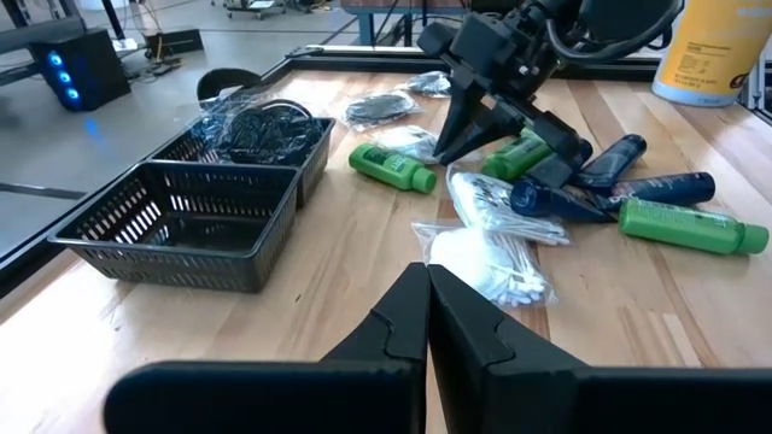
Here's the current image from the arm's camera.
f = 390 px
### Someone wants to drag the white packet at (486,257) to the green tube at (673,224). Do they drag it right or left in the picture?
right

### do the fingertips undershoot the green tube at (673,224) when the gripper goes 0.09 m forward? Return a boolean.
true

